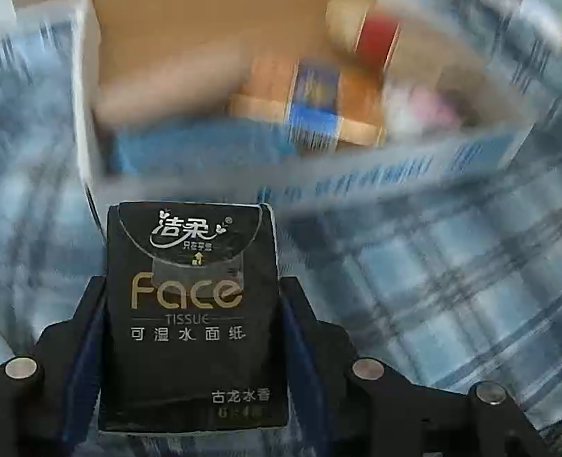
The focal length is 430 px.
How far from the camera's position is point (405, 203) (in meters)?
0.212

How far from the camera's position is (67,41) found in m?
0.255

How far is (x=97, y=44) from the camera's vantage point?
9.55 inches

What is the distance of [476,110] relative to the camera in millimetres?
248

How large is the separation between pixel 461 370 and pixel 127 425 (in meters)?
0.134

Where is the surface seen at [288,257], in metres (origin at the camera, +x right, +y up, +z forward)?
(0.004, -0.012, 0.184)

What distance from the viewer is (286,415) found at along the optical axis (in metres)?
0.107

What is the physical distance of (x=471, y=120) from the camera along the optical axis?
0.809ft

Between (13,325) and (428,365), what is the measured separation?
165 millimetres

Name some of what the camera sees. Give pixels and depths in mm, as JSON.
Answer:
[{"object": "black tissue pack", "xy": [192, 320], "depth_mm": 103}]

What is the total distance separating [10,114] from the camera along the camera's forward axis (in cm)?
20.7

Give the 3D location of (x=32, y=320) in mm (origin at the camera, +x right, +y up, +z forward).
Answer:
(-94, -39, 142)

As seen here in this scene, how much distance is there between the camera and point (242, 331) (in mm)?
107

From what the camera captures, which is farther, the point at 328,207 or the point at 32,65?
the point at 32,65

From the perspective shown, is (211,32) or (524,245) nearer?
(524,245)

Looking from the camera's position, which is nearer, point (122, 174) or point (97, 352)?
point (97, 352)

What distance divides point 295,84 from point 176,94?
7.6 cm

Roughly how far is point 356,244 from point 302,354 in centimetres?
10.4
